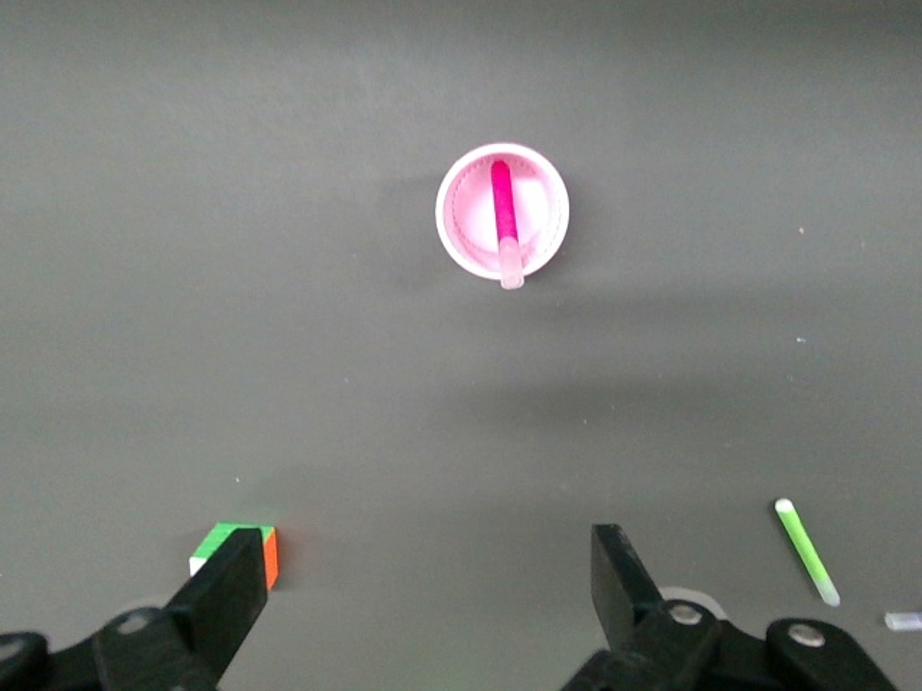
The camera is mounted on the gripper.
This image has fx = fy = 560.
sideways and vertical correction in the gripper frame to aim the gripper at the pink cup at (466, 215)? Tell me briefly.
Go 1.0 centimetres right and 15.0 centimetres up.
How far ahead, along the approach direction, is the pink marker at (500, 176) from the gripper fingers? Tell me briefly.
That'd be 28.3 centimetres.
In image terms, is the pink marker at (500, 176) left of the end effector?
No
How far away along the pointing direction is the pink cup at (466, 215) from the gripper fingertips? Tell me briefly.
I'd say 32.4 centimetres.
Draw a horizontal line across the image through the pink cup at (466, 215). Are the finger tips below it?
Yes.
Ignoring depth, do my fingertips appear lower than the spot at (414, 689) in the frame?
No.
